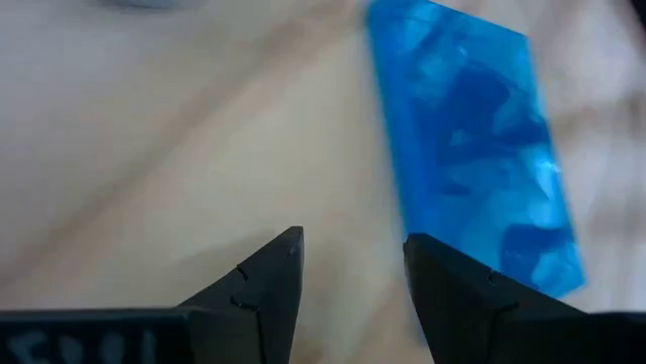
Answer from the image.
Tell me the up/down offset of the case seen at (469, 152) relative to the end effector's line of sight in the wrist image. Measure in centimetres.
According to the wrist camera, the case seen at (469, 152) sits relative to the claw's center line at 0.2 centimetres up.

Still short of the case seen at (469, 152) after the jaws advance 20 centimetres straight ahead? Return a boolean.
False

Which direction, left or right, aligns the end effector with the case seen at (469, 152)?
The case seen at (469, 152) lies to the gripper's right.

